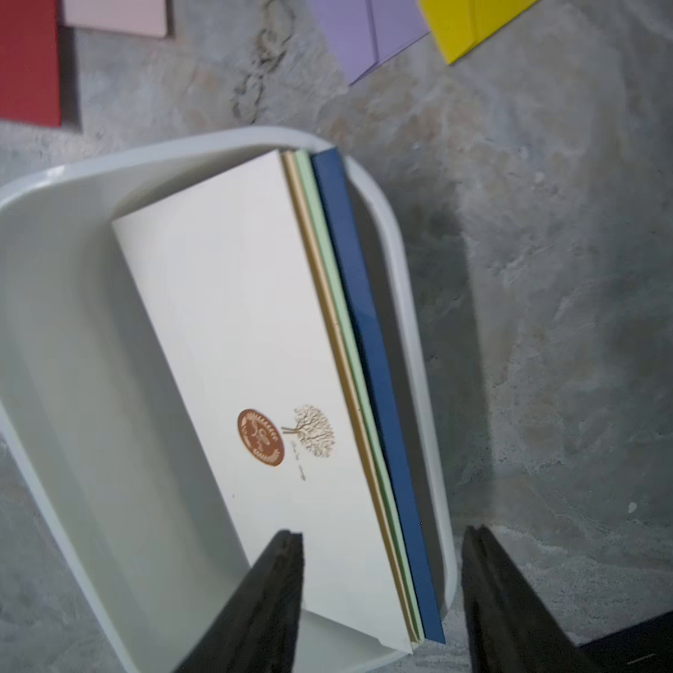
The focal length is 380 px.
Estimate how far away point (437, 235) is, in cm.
21.4
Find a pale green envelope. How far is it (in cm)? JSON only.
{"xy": [303, 162], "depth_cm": 13.1}
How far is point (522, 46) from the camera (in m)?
0.193
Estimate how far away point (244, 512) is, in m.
0.207
